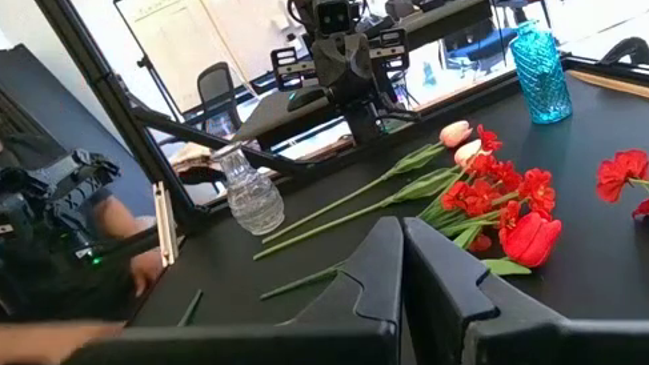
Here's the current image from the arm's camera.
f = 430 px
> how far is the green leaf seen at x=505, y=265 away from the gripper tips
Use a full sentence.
The straight-line distance between the gripper tips and the green leaf seen at x=505, y=265 is 268 mm.
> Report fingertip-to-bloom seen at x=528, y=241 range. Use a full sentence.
From the end effector fingertips to the bloom seen at x=528, y=241 it is 257 mm.
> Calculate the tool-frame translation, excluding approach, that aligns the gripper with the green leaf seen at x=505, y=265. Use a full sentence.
The alignment correction needed for the green leaf seen at x=505, y=265 in the gripper frame is 101 mm right and 145 mm down.
